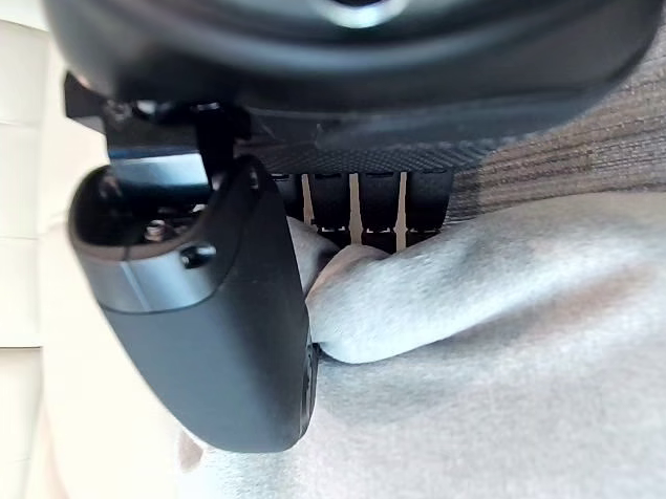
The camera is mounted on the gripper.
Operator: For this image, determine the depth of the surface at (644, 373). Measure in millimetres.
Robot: 75mm.
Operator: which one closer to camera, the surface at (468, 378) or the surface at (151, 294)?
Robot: The surface at (151, 294).
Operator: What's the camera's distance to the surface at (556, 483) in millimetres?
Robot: 74mm.
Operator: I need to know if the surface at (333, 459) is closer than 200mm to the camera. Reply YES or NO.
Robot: YES.
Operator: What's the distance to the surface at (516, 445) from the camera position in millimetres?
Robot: 80mm.
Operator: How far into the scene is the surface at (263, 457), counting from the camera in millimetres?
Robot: 98mm.
